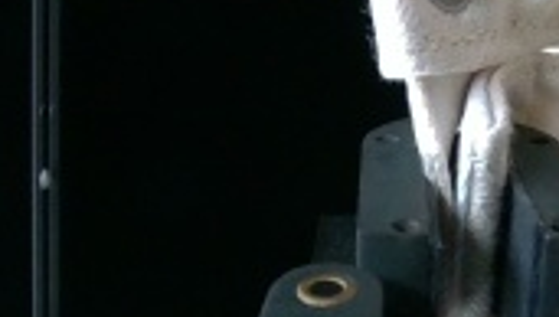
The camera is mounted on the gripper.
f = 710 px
Query: Please verify whether the lens is less than 3000 mm from the spot at pixel column 99, row 86. (Y/N)
Result: Y.
Query: Please verify whether the lens is less than 600 mm from the spot at pixel column 73, row 285. (Y/N)
Result: N.
Query: Please verify whether the lens is less than 700 mm from the spot at pixel column 67, row 200. (Y/N)
Result: N.
Query: Please verify whether the lens is less than 2000 mm from the spot at pixel column 276, row 138. (Y/N)
Result: Y.
